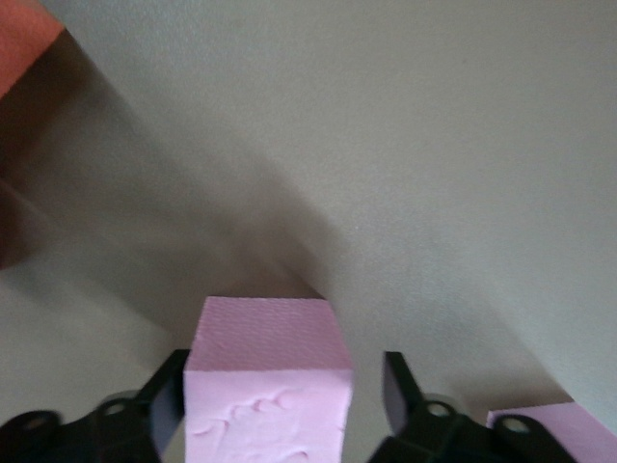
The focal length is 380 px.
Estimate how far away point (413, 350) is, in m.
0.206
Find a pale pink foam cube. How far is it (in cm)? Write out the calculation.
Position in the image: (268, 373)
Edges: (185, 380), (352, 380)
Span in pixels = 352 − 185 = 167 px
Real span ≈ 5.9 cm
Depth = focal length × real span ÷ span in pixels = 380 × 5.9 ÷ 167 = 13.4 cm
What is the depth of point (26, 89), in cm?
14.8
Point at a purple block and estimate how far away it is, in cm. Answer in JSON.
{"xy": [590, 443], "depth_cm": 20.6}
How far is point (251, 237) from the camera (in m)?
0.177
